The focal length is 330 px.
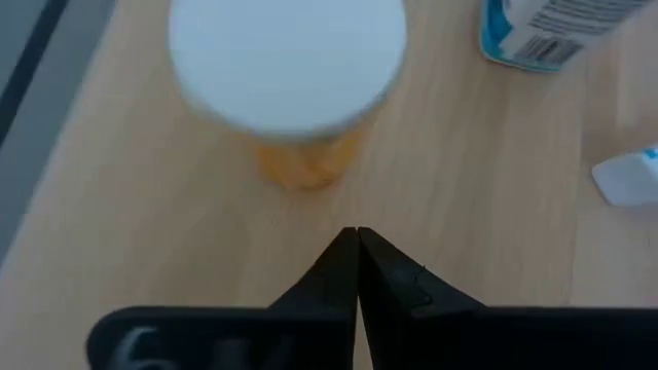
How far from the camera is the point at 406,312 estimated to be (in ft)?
0.199

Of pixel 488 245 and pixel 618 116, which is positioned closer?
pixel 488 245

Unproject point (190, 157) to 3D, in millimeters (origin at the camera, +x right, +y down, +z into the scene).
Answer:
(-51, -11, 121)

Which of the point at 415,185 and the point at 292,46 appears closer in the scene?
the point at 292,46

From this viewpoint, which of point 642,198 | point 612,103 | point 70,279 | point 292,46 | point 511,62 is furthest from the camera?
point 612,103

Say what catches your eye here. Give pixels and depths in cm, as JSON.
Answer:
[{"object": "white cap", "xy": [293, 76], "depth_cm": 5.8}]

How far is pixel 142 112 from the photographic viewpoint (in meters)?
0.123

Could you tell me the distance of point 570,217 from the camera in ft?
0.402

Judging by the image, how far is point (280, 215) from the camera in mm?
118

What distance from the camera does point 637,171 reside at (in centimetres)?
24.2

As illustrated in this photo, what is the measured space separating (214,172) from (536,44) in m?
0.126

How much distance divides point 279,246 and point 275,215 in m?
0.011

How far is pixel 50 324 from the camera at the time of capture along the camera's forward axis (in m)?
0.107

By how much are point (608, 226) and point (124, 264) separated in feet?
1.116

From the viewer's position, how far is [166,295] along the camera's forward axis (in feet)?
0.364

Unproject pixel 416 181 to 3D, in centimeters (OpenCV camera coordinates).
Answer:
(3.2, -0.3, 12.3)

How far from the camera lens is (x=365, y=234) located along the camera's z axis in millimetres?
100

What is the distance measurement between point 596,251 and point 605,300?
38 millimetres
